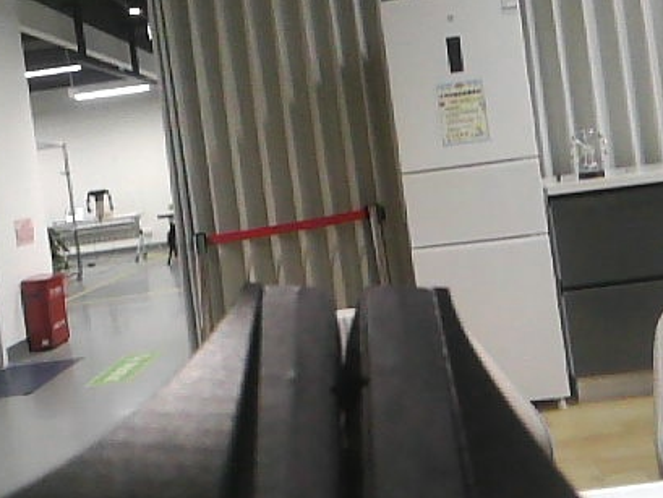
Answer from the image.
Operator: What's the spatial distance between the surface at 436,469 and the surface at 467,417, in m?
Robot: 0.009m.
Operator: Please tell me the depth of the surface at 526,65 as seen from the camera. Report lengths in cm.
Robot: 306.3cm.
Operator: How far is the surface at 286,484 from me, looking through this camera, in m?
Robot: 0.077m.
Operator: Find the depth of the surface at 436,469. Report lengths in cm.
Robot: 7.7cm.
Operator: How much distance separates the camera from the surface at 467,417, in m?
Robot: 0.085m.
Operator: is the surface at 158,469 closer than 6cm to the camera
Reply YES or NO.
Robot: NO.
